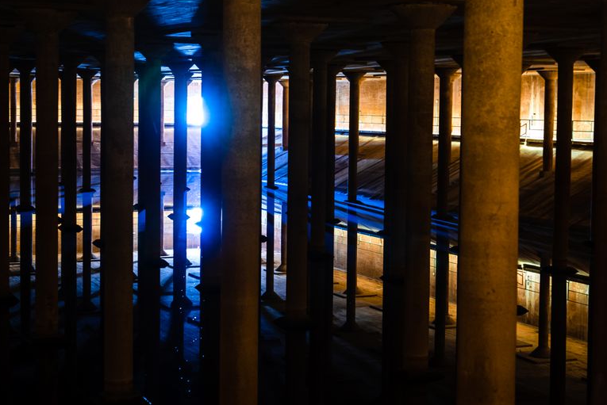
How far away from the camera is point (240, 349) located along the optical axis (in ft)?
30.6

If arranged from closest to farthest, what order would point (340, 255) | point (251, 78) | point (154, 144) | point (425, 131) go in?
point (251, 78) → point (425, 131) → point (154, 144) → point (340, 255)

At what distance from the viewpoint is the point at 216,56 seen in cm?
2014

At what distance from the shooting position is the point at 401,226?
20.2m

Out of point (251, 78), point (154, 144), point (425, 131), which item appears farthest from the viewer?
point (154, 144)

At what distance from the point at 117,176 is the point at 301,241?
5.46 meters

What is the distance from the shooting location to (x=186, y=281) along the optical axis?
21.6m

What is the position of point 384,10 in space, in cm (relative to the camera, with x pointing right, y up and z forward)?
(139, 331, 1506)

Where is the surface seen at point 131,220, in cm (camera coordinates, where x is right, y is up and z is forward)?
(-238, -25, 1221)

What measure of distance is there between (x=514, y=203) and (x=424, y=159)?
832cm

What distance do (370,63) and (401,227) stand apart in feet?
30.6

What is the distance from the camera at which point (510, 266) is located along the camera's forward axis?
5.82 metres

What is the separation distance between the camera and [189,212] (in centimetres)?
3670

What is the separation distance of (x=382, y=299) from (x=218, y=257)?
3.81 m

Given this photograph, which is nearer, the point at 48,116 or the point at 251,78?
the point at 251,78

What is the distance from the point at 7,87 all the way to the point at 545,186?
17.2 metres

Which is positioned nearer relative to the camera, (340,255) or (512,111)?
(512,111)

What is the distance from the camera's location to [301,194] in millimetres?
16753

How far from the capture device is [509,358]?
5895mm

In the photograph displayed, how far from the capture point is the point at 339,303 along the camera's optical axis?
2021 centimetres

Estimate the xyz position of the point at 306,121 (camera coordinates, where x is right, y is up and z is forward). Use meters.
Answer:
(0.06, 1.55, 16.80)

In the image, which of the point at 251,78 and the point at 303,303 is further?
the point at 303,303

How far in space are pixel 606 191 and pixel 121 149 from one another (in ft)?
21.1
